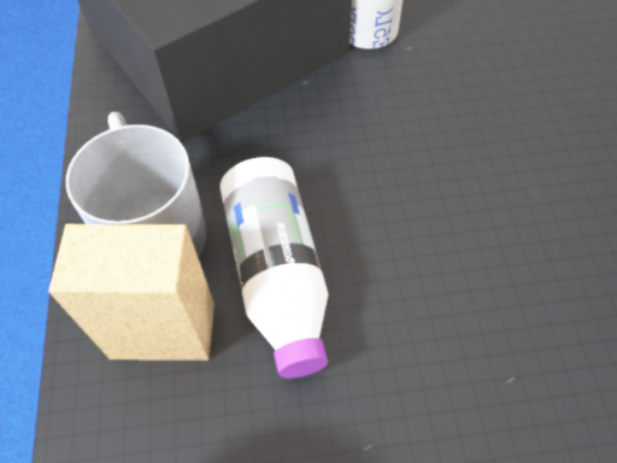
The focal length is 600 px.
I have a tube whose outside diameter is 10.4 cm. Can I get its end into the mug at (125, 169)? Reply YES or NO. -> NO
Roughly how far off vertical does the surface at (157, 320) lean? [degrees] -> 0
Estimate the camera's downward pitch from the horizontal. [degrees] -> 59
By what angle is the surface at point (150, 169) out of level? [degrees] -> 89
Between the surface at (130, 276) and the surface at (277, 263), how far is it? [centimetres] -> 9.4
